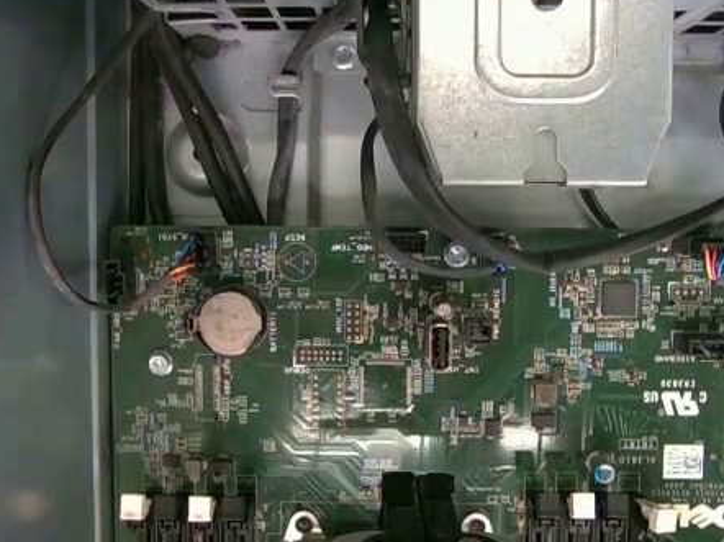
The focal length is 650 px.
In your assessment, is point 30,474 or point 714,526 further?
point 714,526

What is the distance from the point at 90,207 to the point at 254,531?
11.5 cm

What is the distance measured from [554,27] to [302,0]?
83 mm

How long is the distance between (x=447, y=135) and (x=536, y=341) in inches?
4.14

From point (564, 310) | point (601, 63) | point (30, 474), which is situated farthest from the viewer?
point (564, 310)

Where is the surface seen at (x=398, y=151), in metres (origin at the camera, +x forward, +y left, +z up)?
(0.135, -0.008, 0.025)

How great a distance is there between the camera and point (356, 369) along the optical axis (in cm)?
20.9

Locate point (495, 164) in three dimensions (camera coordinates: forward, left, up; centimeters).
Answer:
(12.2, -2.5, 2.0)

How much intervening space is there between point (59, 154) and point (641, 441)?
19.6 centimetres

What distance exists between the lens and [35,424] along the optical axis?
0.17 metres

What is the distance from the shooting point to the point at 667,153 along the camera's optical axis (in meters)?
0.21

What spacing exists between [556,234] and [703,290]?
50mm

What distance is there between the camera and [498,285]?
20.6 centimetres

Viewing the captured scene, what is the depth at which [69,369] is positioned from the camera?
0.628 ft

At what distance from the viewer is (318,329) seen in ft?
0.69

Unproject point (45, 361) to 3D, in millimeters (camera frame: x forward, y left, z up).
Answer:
(178, 85, -24)

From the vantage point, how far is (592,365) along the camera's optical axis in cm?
20.6

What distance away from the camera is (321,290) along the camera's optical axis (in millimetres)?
208

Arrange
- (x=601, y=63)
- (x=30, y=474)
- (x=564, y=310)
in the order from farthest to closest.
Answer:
(x=564, y=310) → (x=30, y=474) → (x=601, y=63)

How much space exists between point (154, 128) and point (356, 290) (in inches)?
3.46

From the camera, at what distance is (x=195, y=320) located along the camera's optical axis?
205 mm

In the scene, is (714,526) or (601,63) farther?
(714,526)

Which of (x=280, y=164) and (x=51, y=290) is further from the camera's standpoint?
(x=280, y=164)
